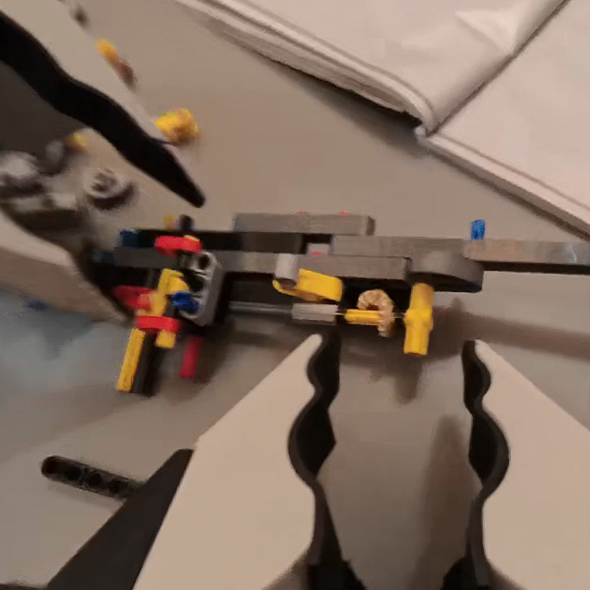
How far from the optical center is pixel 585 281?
0.573 feet

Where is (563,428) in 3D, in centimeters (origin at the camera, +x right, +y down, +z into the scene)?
(5.3, 2.6, 8.6)

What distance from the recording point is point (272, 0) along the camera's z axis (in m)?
0.29

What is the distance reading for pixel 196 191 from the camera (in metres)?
0.21

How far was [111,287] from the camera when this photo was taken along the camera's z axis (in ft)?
0.70

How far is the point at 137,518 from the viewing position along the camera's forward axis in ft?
0.27

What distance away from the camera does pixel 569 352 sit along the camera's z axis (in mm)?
162

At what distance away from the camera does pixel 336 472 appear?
16.0 cm

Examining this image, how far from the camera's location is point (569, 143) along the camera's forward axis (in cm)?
20.5

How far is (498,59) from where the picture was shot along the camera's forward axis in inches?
9.09
